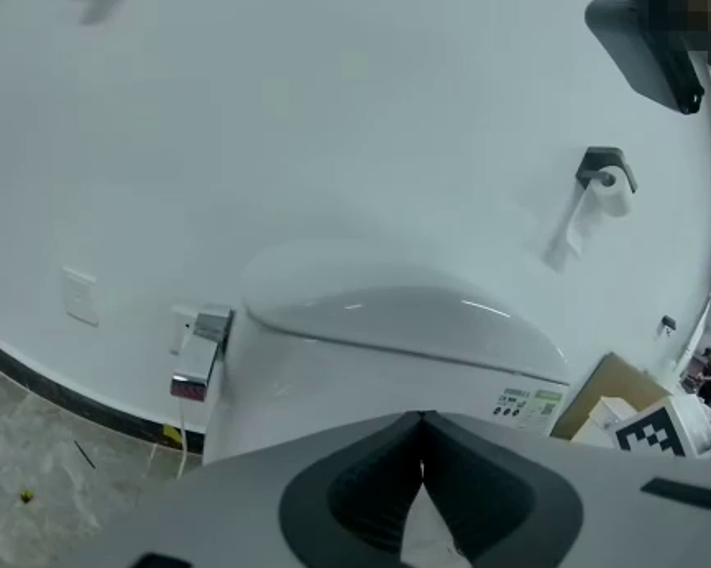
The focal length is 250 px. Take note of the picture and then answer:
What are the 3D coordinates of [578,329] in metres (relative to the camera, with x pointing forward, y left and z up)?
(0.649, -0.782, -0.164)

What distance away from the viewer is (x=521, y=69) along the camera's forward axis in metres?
0.337

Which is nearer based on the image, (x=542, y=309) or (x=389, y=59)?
(x=389, y=59)

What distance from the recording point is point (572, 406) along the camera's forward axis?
2.733 ft

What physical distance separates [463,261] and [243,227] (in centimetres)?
40.9

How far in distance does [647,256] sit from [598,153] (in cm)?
74.6

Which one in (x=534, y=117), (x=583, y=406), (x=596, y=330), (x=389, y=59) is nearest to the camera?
(x=389, y=59)

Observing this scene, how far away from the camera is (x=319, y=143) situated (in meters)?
0.364

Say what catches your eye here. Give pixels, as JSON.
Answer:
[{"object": "toilet", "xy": [388, 343]}]

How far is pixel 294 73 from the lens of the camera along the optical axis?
0.318 m

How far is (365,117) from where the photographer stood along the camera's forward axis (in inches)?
14.07

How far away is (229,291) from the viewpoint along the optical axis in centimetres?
42.2

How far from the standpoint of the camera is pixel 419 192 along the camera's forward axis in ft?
1.354

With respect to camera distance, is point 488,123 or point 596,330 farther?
point 596,330

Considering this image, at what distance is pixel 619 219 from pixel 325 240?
0.907m

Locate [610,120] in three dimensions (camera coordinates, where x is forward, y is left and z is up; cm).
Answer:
(38.5, -66.7, 47.7)

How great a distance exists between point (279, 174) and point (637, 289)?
142.8 cm

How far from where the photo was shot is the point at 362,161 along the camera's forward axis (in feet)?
1.254
